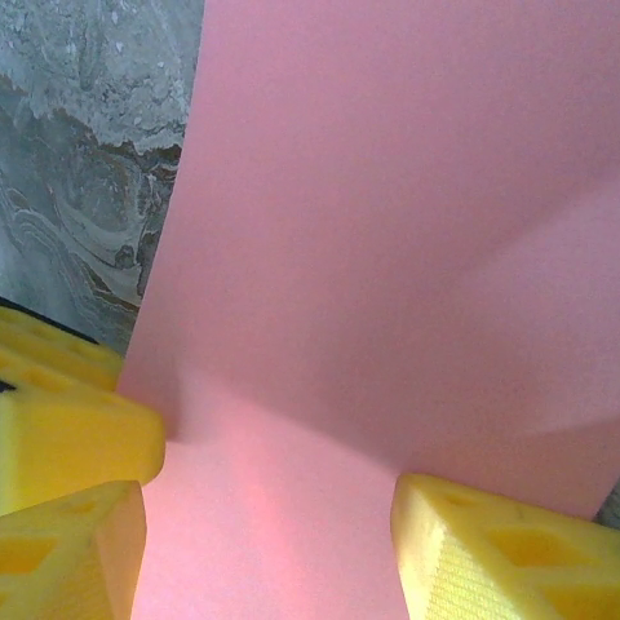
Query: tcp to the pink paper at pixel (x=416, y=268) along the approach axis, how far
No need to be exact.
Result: 1 centimeter
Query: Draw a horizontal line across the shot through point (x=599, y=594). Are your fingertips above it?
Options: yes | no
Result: yes
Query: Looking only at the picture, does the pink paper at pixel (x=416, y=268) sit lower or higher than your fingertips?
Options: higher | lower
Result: higher
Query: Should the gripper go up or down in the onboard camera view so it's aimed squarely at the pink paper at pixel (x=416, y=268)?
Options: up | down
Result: up
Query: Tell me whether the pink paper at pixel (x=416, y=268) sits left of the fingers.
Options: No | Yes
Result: No
